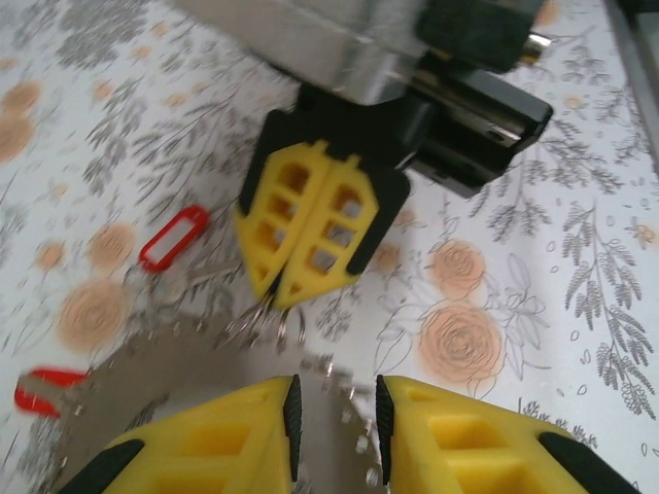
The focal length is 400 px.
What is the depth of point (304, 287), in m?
0.142
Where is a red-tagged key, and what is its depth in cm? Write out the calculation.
Location: (188, 223)
Edge pixels: (144, 269), (204, 209)
Span in pixels = √((204 − 144)² + (269 − 209)²) = 85 px
Actual span ≈ 4.8 cm
Depth = focal length × actual span / span in pixels = 400 × 4.8 / 85 = 22.6 cm
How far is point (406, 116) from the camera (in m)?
0.119
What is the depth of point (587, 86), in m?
0.259
